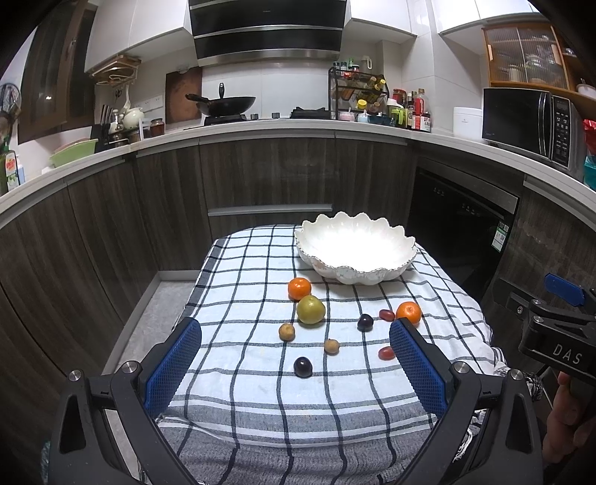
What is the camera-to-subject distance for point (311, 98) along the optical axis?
1206 millimetres

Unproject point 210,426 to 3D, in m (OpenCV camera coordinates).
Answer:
(-0.104, 0.209, 0.208)

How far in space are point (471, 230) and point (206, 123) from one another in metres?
1.26

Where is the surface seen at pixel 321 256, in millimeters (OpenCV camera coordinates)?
(61, 5, 552)

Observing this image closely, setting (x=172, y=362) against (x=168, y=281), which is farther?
(x=168, y=281)

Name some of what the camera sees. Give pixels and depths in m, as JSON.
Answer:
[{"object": "white bowl", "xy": [355, 250], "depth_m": 0.577}]

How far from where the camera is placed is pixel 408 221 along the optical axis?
3.474 feet

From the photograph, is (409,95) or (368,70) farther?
(368,70)

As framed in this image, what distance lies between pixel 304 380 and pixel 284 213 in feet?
2.76

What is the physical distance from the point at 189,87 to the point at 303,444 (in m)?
1.71

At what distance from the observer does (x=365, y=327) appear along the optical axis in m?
0.35

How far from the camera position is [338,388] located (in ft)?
0.88

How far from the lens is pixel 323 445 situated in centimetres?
20.4

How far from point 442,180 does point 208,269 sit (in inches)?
34.53

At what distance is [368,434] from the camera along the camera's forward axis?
209 millimetres

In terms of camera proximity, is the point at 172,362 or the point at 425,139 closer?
the point at 172,362

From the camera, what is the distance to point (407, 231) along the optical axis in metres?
1.09

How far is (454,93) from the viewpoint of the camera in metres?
0.73
